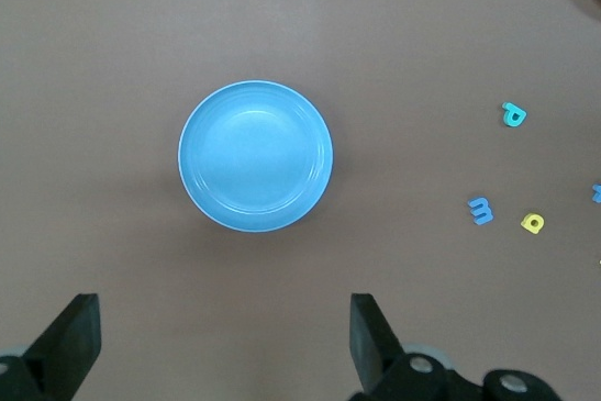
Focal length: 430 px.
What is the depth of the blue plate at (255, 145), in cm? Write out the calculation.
Physical span: about 19.7 cm
Opposite edges: (178, 156), (332, 156)
Span in the image = 332 - 178 = 154 px
Depth = focal length * physical span / span in the image = 430 * 19.7 / 154 = 55.0 cm
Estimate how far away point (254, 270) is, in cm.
59.0
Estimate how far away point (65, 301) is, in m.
0.591
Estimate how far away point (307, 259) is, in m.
0.590
